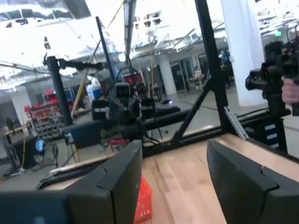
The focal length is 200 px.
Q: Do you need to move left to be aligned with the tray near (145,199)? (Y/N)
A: Y
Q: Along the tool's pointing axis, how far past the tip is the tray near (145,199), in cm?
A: Looks like 23.0 centimetres.
